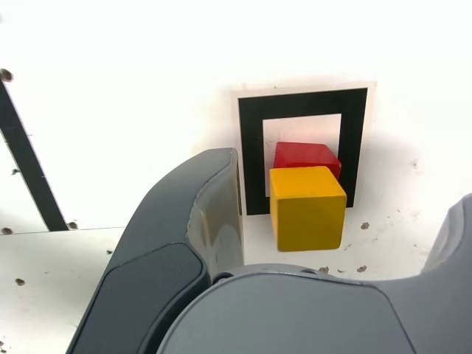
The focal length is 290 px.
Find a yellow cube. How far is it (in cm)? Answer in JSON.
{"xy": [307, 195], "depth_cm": 16.9}
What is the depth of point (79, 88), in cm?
21.3
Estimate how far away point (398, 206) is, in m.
0.262
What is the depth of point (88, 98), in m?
0.216
